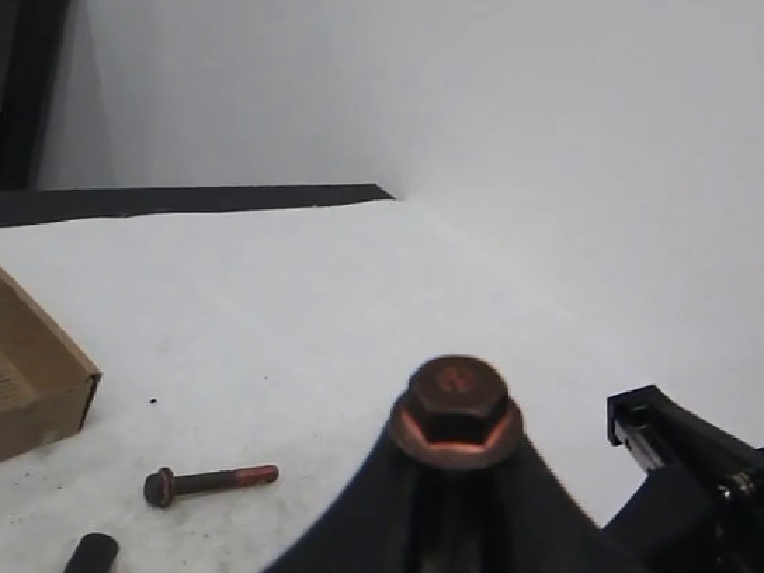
Determine the distance from the coppery hex-headed bolt @ x=454, y=419 to the box @ x=45, y=378.
(A) 65.9 cm (B) 37.6 cm
-> (B)
The coppery hex-headed bolt @ x=454, y=419: how wide?
(A) 5.2 cm (B) 3.1 cm (C) 8.9 cm (D) 1.8 cm
-> (D)
Please tell me the depth of the coppery hex-headed bolt @ x=454, y=419 as seen from the camera.
(A) 5.3 cm (B) 9.4 cm
-> (B)
